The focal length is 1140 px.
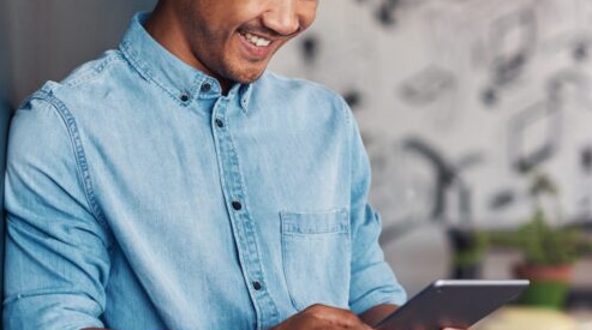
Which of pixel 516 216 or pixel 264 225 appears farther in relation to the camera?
pixel 516 216

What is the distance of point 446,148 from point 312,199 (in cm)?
686

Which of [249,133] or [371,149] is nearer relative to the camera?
[249,133]

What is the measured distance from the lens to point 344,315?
128 centimetres

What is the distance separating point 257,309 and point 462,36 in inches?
280

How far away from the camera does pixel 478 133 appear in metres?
8.31

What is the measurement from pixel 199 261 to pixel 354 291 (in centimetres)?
35

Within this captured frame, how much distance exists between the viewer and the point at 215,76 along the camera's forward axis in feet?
5.03

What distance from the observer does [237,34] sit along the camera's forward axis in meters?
1.45

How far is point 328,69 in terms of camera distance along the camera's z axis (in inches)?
329

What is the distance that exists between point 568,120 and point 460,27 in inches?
40.8

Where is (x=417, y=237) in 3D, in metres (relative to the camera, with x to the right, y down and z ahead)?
(0.88, 0.52, 8.30)

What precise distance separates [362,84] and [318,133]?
678 cm

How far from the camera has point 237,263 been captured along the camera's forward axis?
145 centimetres

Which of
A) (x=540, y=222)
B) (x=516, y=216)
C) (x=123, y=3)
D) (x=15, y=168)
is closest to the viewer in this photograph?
(x=15, y=168)

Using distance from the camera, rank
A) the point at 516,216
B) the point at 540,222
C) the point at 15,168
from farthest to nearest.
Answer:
the point at 516,216 → the point at 540,222 → the point at 15,168

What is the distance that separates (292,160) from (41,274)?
0.38 m

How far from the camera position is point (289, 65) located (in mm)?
8269

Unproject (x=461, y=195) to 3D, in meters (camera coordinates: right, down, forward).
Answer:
(1.20, 0.22, 8.29)

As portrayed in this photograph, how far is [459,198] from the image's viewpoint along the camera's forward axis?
829cm

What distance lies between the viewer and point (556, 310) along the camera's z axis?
397 centimetres

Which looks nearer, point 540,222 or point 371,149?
point 540,222

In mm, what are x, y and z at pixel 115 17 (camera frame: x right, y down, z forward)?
(-329, -270, 2081)
